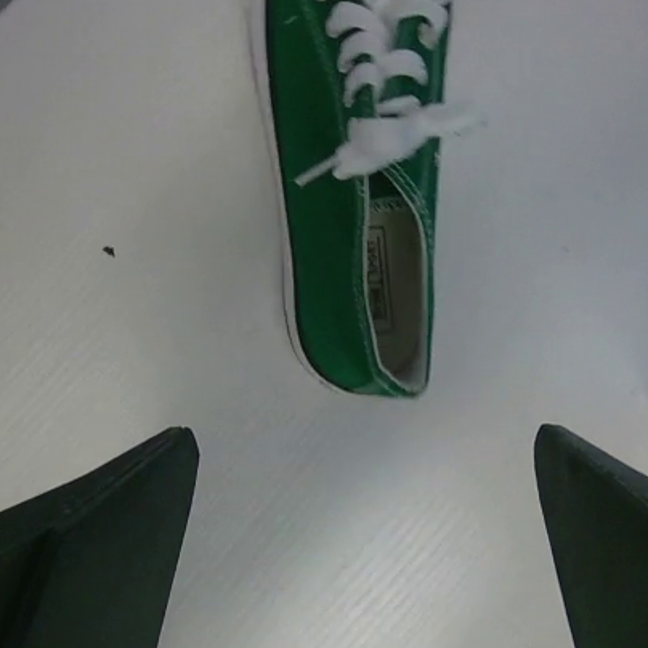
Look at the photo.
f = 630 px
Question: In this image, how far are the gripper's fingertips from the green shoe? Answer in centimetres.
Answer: 16.2

